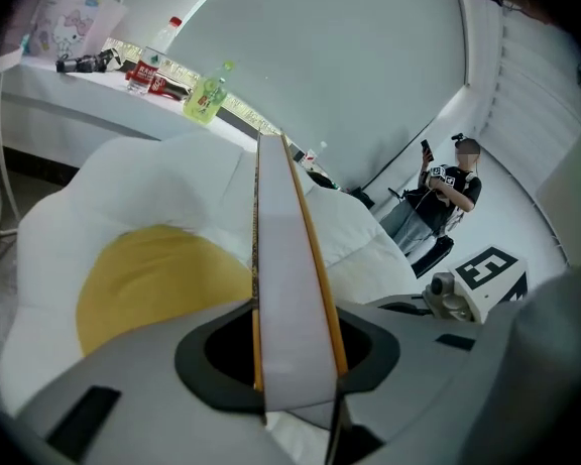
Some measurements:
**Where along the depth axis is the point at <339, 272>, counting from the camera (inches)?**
I'd say 13.0 inches.

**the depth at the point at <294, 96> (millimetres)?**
It's about 521 millimetres away.

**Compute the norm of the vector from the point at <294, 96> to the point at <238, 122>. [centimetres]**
Around 27.6 centimetres.

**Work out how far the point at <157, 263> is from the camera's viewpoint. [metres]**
Its depth is about 0.196 metres.

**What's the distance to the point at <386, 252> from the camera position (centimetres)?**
Close to 34.1 centimetres.

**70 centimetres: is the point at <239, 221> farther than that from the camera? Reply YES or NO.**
NO.

